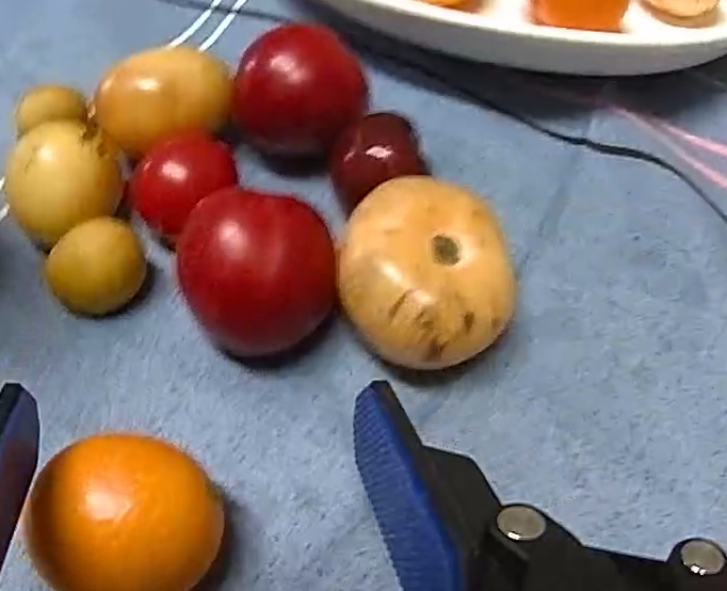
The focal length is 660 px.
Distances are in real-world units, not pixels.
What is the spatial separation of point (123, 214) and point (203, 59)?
5.4cm

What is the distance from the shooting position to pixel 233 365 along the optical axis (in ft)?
0.521

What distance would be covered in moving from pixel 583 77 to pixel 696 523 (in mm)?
154

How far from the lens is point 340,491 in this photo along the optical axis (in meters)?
0.138

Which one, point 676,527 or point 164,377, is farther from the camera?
point 164,377

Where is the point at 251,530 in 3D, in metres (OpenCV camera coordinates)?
(-0.022, 0.051, 0.133)

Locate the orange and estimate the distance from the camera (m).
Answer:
(124, 537), 0.107 m

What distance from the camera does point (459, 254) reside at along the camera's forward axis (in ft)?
0.485

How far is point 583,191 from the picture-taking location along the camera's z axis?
18.8 cm

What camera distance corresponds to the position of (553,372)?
154mm

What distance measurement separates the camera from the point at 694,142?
0.201 m

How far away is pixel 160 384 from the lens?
0.155m

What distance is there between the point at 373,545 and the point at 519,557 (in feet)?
0.193

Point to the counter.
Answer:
[687,387]

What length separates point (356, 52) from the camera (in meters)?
0.234

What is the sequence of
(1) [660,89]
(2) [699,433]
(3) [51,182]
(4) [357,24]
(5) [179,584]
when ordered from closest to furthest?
1. (5) [179,584]
2. (2) [699,433]
3. (3) [51,182]
4. (1) [660,89]
5. (4) [357,24]

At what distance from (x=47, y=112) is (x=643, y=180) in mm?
195

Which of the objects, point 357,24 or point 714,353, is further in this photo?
point 357,24

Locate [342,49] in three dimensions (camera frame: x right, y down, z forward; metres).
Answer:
(-0.004, -0.073, 0.187)
